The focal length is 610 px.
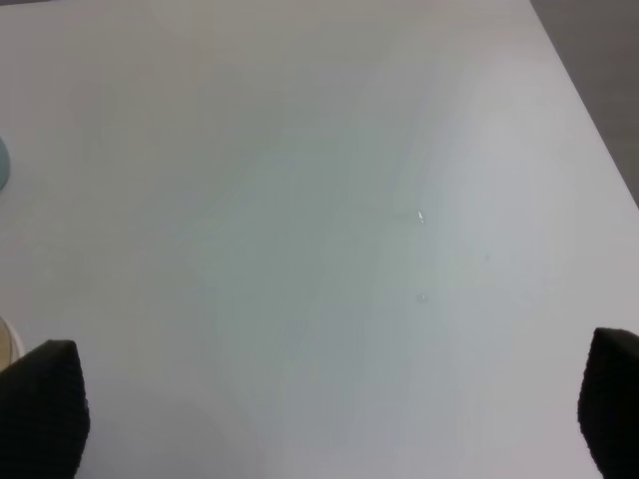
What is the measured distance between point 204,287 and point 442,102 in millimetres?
263

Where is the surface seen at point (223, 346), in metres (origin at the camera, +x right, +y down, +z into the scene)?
(-0.059, 0.063, 0.362)

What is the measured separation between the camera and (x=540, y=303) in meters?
0.396

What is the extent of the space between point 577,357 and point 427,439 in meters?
0.111

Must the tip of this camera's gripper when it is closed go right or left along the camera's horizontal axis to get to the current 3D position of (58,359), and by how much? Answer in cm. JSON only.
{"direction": "left", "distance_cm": 4.8}

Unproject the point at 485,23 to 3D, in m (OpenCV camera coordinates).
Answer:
(0.158, -0.209, 0.590)

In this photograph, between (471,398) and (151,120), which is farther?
(151,120)

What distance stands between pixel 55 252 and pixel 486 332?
27.9cm

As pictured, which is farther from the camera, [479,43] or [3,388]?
[479,43]

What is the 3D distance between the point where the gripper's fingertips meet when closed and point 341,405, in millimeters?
234

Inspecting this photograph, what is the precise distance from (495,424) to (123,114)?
351 mm

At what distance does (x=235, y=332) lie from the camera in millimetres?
369

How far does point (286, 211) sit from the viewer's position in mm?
430

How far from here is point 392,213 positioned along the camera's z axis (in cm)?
43.5

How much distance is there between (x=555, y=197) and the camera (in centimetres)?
45.6

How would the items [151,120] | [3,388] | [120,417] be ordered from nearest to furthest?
[3,388]
[120,417]
[151,120]

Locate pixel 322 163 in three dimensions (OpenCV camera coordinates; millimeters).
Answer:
(1, -59, 462)

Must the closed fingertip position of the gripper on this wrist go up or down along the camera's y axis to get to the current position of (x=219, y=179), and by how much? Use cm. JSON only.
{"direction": "up", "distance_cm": 7.5}

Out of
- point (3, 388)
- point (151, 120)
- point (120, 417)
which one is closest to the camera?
point (3, 388)

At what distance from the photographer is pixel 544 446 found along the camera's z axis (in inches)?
13.32

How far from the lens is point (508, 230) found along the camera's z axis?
433 mm

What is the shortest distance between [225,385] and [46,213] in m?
0.179

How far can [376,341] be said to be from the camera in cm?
37.1

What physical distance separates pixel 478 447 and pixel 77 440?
0.268m

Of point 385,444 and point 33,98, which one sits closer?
point 385,444

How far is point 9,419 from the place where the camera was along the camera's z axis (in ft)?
0.298

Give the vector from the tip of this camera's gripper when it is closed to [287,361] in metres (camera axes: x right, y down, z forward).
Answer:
(-0.023, 0.042, 0.239)
